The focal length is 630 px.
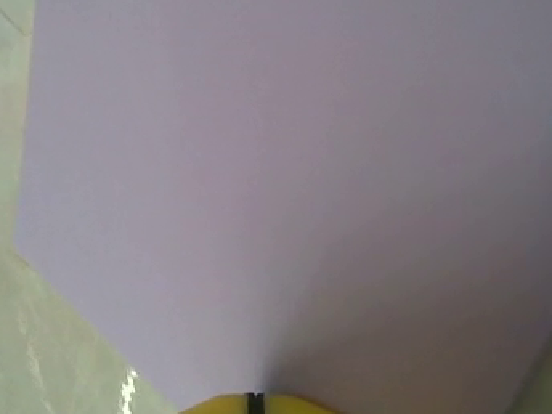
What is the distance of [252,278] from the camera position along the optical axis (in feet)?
0.298

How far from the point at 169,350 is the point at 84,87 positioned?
1.87 inches

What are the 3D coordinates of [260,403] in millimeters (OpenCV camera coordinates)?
(-2, 27, 87)

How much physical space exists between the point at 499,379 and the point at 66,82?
83mm

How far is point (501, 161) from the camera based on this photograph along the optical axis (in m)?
0.064

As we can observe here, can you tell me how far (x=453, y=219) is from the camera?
0.069 metres

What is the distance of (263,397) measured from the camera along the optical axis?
8.9 cm

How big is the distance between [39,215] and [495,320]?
3.65 inches

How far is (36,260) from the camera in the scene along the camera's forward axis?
0.132 metres

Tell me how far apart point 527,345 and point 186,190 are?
5.2 cm

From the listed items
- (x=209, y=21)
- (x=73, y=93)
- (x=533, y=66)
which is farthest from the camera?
(x=73, y=93)

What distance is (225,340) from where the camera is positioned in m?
0.098

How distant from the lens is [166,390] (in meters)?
0.112

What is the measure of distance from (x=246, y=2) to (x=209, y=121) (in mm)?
18

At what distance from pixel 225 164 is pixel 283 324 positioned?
24 mm

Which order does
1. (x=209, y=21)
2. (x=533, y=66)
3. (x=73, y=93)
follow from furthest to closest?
(x=73, y=93) > (x=209, y=21) > (x=533, y=66)

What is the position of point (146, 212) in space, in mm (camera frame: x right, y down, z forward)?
(-21, 1, 103)

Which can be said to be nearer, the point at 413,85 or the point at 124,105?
the point at 413,85

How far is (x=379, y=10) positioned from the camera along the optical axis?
6.8 centimetres

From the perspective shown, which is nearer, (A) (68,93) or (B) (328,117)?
(B) (328,117)

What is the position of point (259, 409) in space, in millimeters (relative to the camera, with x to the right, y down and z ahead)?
(-2, 27, 85)

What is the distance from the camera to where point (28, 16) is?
0.112 m

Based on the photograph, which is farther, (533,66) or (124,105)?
(124,105)
